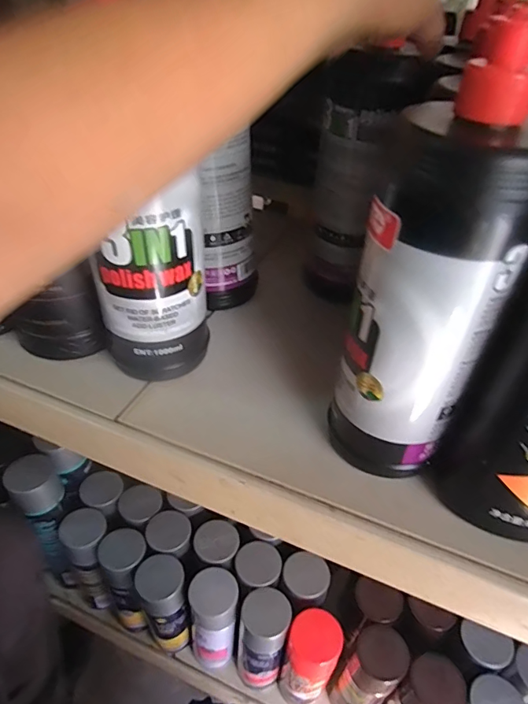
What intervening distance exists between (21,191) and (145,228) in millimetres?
134

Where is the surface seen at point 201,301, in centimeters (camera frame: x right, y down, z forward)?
(-4.6, -3.6, 34.7)

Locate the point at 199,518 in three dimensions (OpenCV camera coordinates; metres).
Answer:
(-0.093, 0.240, 0.653)

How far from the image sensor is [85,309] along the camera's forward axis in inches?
14.30

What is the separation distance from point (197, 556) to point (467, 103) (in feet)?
1.941

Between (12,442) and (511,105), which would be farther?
(12,442)

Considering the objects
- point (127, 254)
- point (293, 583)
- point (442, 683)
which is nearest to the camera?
point (127, 254)

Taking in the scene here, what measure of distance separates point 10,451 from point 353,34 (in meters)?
0.674

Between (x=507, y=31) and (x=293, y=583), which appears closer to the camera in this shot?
(x=507, y=31)

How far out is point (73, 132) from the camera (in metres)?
0.154

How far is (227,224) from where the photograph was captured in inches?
15.54

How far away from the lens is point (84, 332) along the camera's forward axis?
0.373 metres

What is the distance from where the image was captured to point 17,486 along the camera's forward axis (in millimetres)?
584

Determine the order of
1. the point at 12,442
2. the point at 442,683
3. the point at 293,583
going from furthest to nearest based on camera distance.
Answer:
the point at 12,442 → the point at 293,583 → the point at 442,683

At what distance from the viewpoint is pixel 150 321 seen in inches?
12.81

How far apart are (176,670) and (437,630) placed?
38.7 cm

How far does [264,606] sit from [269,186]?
54.3 centimetres

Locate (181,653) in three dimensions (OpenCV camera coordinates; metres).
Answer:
(-0.127, 0.461, 0.680)

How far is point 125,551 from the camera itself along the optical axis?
609 millimetres

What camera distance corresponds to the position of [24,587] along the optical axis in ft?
1.788

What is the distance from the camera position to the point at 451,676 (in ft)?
1.625

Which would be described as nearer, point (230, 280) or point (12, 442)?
point (230, 280)

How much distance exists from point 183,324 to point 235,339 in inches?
3.39
